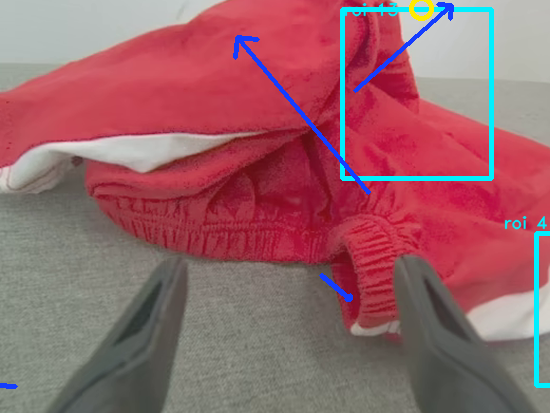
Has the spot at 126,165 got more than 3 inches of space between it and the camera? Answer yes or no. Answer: yes
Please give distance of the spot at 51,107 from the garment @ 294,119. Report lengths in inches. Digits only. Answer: 3.7
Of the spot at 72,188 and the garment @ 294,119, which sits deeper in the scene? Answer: spot at 72,188
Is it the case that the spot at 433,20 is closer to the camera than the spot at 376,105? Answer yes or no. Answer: no
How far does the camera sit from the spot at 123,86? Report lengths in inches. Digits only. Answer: 7.5
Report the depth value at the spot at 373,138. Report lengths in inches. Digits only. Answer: 8.9
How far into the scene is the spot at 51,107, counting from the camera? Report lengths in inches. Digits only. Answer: 7.8
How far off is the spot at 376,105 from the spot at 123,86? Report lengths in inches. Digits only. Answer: 4.3
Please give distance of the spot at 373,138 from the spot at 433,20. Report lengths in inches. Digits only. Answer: 21.4
